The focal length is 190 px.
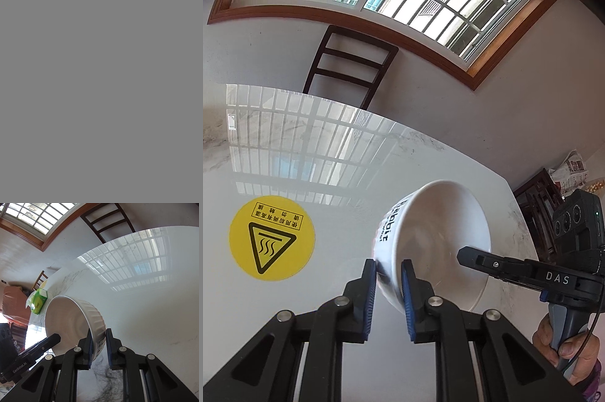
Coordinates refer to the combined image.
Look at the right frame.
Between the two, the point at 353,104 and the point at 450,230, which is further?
the point at 353,104

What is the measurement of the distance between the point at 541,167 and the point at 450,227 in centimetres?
219.7

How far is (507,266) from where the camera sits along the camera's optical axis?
13.2 cm

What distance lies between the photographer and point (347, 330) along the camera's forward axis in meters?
0.06

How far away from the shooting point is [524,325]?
0.952 ft

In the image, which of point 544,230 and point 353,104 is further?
point 544,230

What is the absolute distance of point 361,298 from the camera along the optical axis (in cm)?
7.6

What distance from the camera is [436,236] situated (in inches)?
7.23

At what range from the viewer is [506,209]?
1.704ft

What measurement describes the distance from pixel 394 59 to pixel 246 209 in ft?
3.03

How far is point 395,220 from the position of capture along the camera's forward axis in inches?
4.60

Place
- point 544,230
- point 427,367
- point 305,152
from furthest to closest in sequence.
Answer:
point 544,230, point 305,152, point 427,367

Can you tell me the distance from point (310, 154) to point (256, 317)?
0.22 metres

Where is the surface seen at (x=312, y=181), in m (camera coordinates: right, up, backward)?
(-0.116, 0.026, -0.224)

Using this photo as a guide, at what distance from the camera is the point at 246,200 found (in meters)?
0.16

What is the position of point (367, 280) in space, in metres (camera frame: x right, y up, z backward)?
(-0.018, -0.041, -0.090)

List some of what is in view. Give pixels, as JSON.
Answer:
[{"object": "marble table", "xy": [236, 308]}]

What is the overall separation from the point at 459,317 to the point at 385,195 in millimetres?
229
